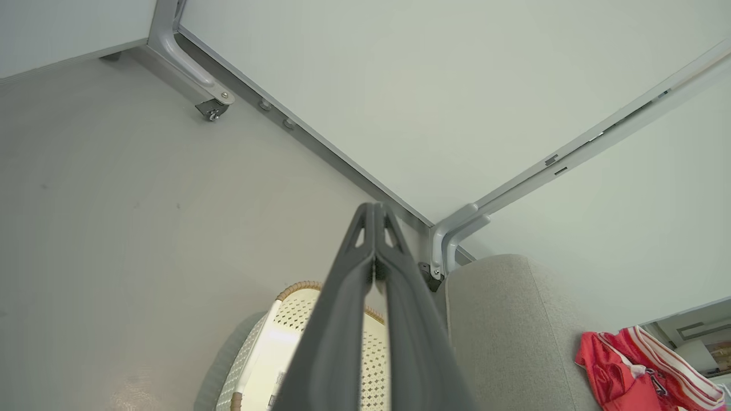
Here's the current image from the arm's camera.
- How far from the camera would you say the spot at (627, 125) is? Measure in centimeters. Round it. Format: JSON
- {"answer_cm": 67}
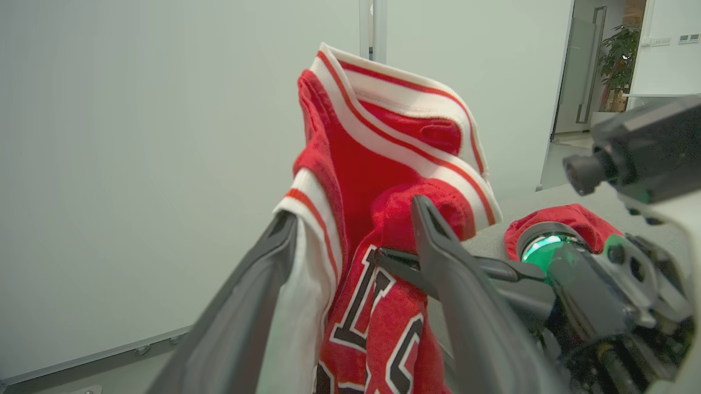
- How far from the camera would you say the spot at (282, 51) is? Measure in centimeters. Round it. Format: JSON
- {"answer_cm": 65}
